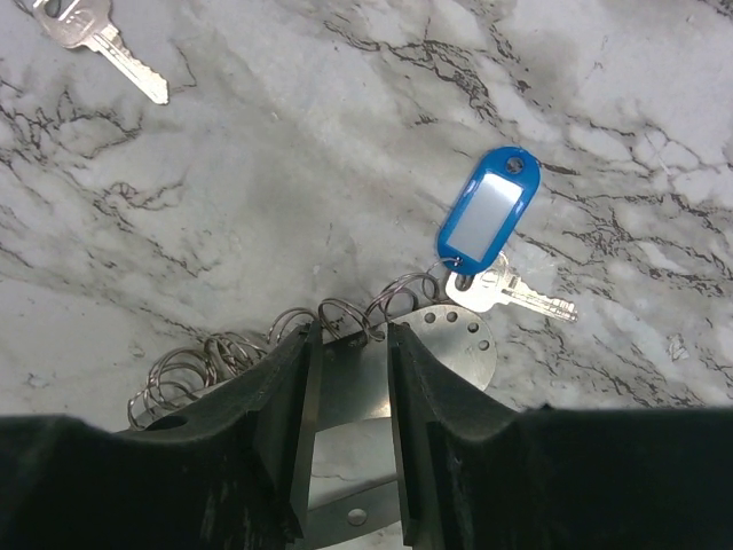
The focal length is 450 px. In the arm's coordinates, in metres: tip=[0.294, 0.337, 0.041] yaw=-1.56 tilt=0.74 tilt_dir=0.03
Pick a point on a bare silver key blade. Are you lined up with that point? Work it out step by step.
Bare silver key blade: at (83, 23)
Going straight down, the gripper lands at: (356, 320)
Offset right in the picture: about -0.095 m
Offset up in the picture: about 0.108 m
Picture right, in the arm's axes = (cos(yaw), sin(yaw)) = (cos(-1.56), sin(-1.56)) = (0.011, -1.000)
Picture up, in the arm's axes = (-sin(yaw), cos(yaw)) = (1.000, 0.011)
Move = offset right * picture right + offset up * picture up = -0.095 * (0.011, -1.000) + 0.108 * (1.000, 0.011) = (0.107, 0.096) m
Target = tip + move = (0.294, 0.337) + (0.107, 0.096) = (0.401, 0.433) m
Length of the move = sqrt(0.107^2 + 0.096^2) = 0.144 m
Lined up (within 0.02 m)? 0.144 >= 0.02, so no
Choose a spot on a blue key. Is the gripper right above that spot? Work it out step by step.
Blue key: at (499, 189)
Going straight down, the gripper lands at: (356, 320)
Offset right in the picture: about 0.053 m
Offset up in the picture: about 0.048 m
Picture right, in the arm's axes = (cos(yaw), sin(yaw)) = (cos(-1.56), sin(-1.56)) = (0.011, -1.000)
Picture up, in the arm's axes = (-sin(yaw), cos(yaw)) = (1.000, 0.011)
Move = offset right * picture right + offset up * picture up = 0.053 * (0.011, -1.000) + 0.048 * (1.000, 0.011) = (0.049, -0.052) m
Target = tip + move = (0.294, 0.337) + (0.049, -0.052) = (0.343, 0.285) m
Length of the move = sqrt(0.049^2 + (-0.052)^2) = 0.071 m
Lined up (within 0.02 m)? 0.071 >= 0.02, so no
